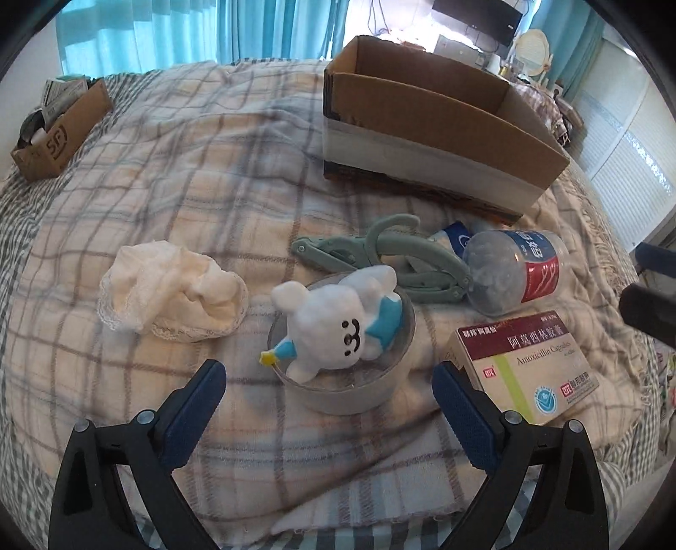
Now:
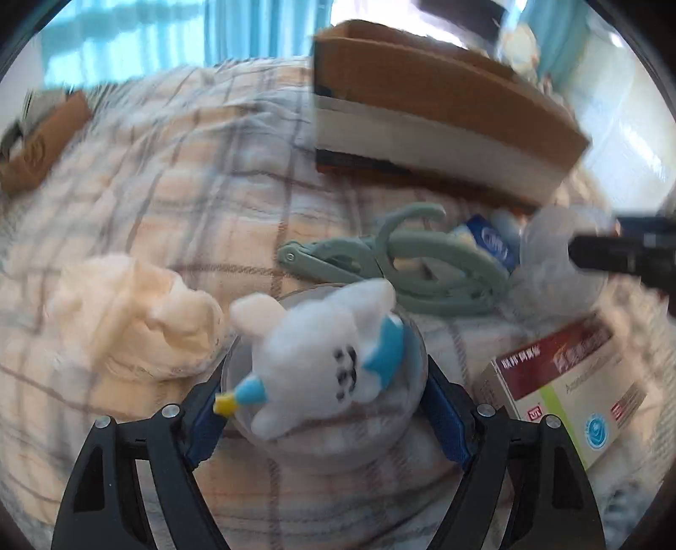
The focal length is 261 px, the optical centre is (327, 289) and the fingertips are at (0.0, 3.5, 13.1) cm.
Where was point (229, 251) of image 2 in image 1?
[253, 243]
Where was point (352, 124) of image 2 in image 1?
[356, 143]
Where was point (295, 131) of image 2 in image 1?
[307, 140]
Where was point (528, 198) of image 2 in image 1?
[507, 208]
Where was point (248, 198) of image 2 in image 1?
[268, 200]
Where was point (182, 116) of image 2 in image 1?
[207, 120]
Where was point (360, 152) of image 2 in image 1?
[361, 166]
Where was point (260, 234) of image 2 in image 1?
[278, 230]
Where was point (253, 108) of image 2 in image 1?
[271, 117]
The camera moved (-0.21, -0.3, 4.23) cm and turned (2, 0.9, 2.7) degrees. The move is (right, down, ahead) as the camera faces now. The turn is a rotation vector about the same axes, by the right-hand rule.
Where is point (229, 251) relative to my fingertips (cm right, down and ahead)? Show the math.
In image 1: (253, 243)
Lens distortion: too large to triangulate
Depth ≈ 13.7 cm
Right of the camera ≈ -5.5 cm
Down from the camera ≈ -2.1 cm
From the fingertips = (right, down, depth) − fingertips = (-5.5, -2.1, 13.7) − (0.0, 3.5, 13.1) = (-5.5, -5.6, 0.6) cm
Would the fingertips close on that exact spot? no
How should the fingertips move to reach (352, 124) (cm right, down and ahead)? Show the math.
In image 1: (356, 143)
Lens distortion: too large to triangulate
Depth ≈ 14.2 cm
Right of the camera ≈ 1.6 cm
Down from the camera ≈ -10.5 cm
From the fingertips = (right, down, depth) − fingertips = (1.6, -10.5, 14.2) − (0.0, 3.5, 13.1) = (1.6, -14.0, 1.1) cm
Would the fingertips close on that exact spot? no
